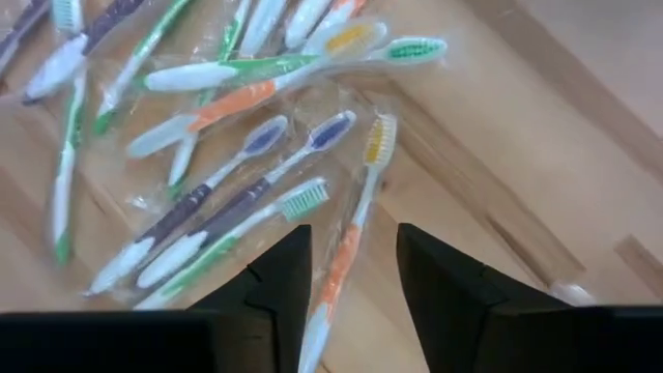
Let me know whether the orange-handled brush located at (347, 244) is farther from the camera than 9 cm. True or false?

true

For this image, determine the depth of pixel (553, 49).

about 18.1 cm

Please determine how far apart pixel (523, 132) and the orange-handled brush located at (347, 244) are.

about 11.6 cm

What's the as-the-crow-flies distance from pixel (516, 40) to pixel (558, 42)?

about 2.2 cm

